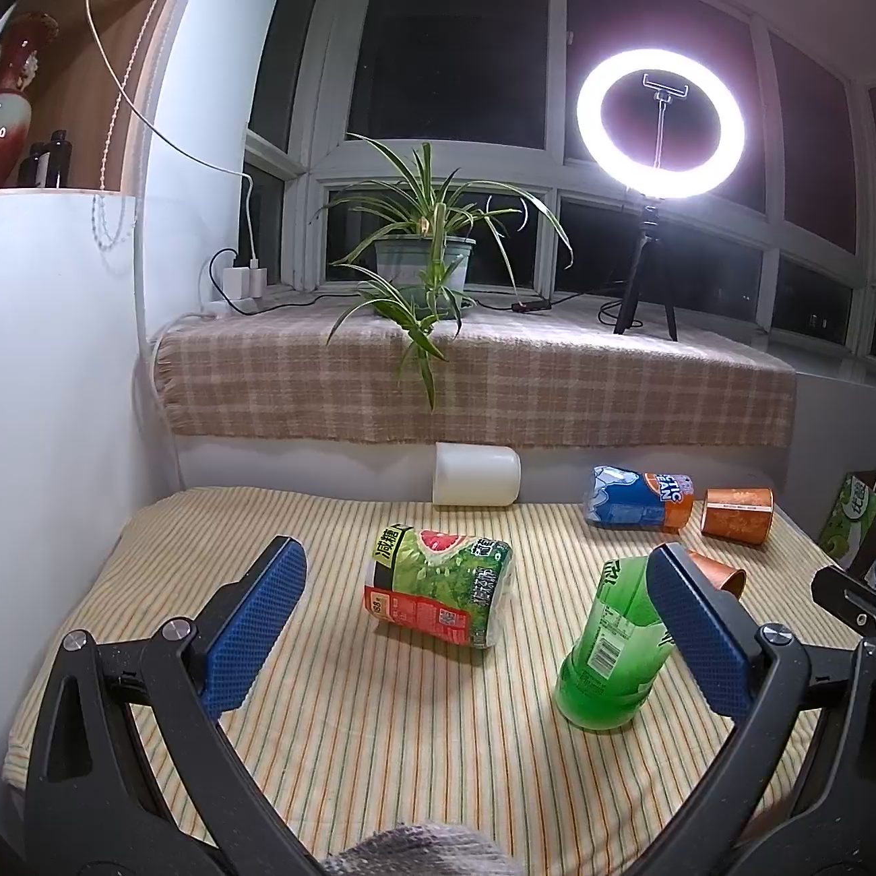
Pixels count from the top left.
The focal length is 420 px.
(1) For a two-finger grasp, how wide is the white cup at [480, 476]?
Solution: Roughly 6.9 centimeters.
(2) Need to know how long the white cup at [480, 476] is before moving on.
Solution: Roughly 9.7 centimeters.
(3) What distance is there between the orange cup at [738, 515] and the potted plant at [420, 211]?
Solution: Roughly 56.7 centimeters.
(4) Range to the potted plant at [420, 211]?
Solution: Roughly 52.1 centimeters.
